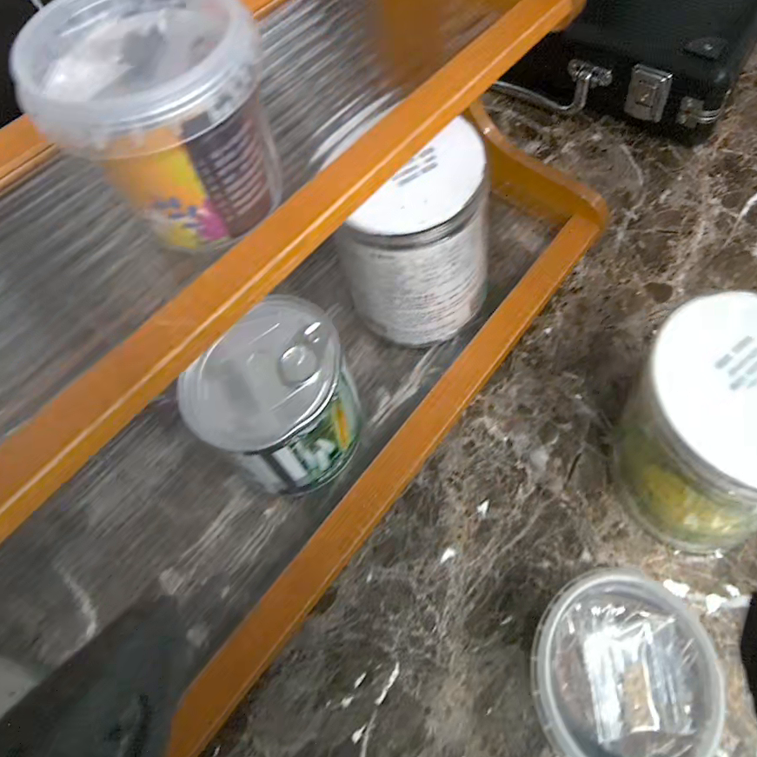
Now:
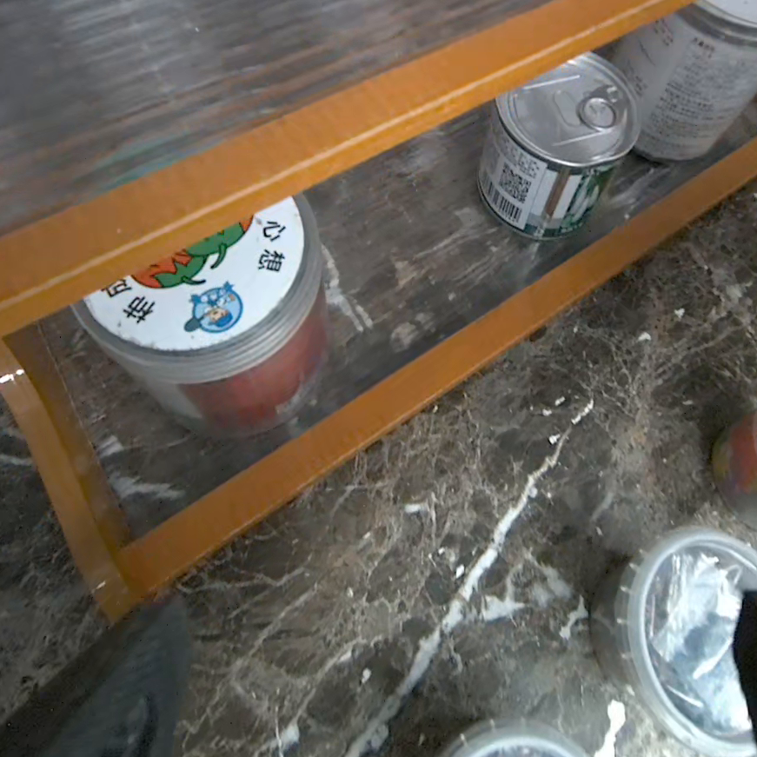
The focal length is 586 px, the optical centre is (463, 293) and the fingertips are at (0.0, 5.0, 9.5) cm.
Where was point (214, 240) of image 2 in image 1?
out of view
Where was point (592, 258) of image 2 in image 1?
[359, 497]
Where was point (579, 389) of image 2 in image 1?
[381, 655]
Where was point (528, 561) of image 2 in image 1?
out of view
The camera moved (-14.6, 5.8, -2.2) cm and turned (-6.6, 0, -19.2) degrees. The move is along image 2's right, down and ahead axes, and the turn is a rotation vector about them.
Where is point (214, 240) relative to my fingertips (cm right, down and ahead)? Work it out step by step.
Match in image 1: out of view, so can't triangulate
Depth by eye ≈ 20.3 cm
Right of the camera = (x - centre x) × depth / focal length = (214 - 463) × 20.3 / 586 = -8.6 cm
Down from the camera = (y - centre y) × depth / focal length = (240 - 293) × 20.3 / 586 = -1.8 cm
Offset = (right, down, depth) - fingertips = (-8.6, -1.8, 20.3) - (0.0, 5.0, 9.5) = (-8.6, -6.8, 10.8) cm
Between the fingers? no
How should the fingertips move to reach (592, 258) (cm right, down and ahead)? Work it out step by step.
Match in image 1: (359, 497)
Lens distortion: small
Without the rotation = (359, 497) rotated by (6.6, 0, 19.2) degrees = (313, 382)
Disparity in x = 313 - 592 = -279 px
Pixels from centre = 313 - 463 = -150 px
Depth = (focal length × move right - pixels from centre × move ahead) / disparity = (586 × (-14.6) - (-150) × (-2.2)) / (-279) = (-8555.6 - 330) / (-279) = -8885.6 / (-279) = 31.8 cm
Right of the camera = (x - centre x) × depth / focal length = (592 - 463) × 31.8 / 586 = 7.0 cm
Down from the camera = (y - centre y) × depth / focal length = (258 - 293) × 31.8 / 586 = -1.9 cm
Offset = (right, down, depth) - fingertips = (7.0, -1.9, 31.8) - (0.0, 5.0, 9.5) = (7.0, -6.9, 22.3) cm
Between the fingers? no
